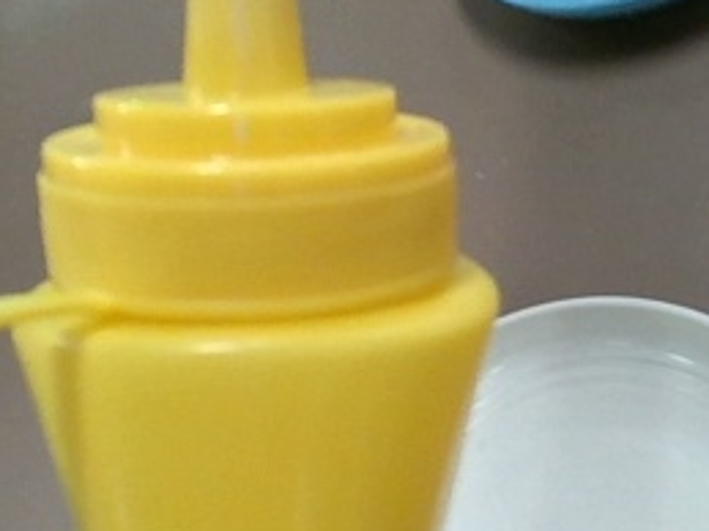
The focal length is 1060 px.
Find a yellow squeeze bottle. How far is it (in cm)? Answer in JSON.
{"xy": [255, 409], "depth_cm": 8.9}
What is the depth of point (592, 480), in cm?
35.9
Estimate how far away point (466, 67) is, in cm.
45.6
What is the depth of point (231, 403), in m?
0.088
